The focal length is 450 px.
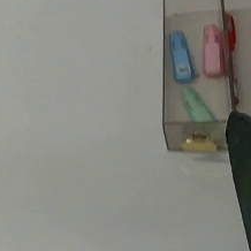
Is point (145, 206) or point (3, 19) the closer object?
point (145, 206)

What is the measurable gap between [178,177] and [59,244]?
0.155 m

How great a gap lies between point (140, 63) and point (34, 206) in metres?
0.236

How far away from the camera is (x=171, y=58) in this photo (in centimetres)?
62.3

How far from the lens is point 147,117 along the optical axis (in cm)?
58.5

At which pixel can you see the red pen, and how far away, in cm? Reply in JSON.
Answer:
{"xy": [229, 36], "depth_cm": 61.8}

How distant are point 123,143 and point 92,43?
0.172 metres

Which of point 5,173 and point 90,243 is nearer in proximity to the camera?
point 90,243

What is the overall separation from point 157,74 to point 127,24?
0.103 metres

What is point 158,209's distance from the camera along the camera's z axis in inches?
20.71

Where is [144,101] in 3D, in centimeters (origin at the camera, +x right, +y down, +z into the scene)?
(2.5, -3.2, 59.7)

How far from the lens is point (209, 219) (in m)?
0.513

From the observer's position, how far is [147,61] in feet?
2.058

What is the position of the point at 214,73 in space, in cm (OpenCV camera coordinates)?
(11.7, -7.0, 59.5)

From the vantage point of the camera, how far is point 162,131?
573mm

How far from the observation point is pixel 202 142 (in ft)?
1.722

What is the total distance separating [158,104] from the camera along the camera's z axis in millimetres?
592

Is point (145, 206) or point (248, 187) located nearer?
point (248, 187)
